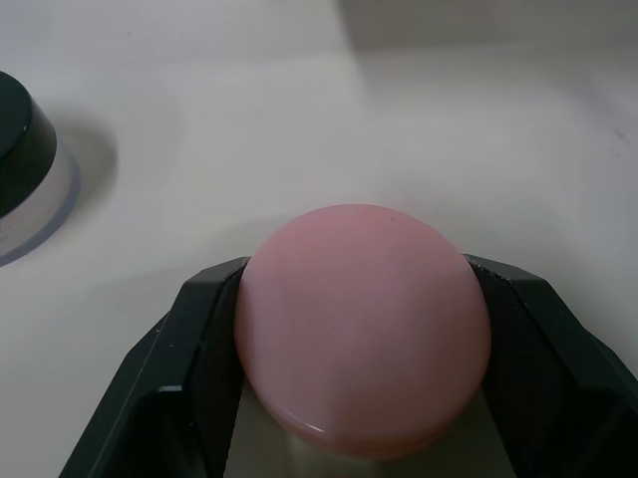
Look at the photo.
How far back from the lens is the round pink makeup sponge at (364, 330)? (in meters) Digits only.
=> 0.076
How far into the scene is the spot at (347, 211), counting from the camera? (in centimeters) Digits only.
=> 9.3
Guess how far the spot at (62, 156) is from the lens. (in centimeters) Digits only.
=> 11.4
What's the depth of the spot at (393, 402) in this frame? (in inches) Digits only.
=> 2.7
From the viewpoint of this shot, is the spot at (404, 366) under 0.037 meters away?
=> no
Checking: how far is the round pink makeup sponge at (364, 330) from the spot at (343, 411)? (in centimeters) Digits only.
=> 1.5
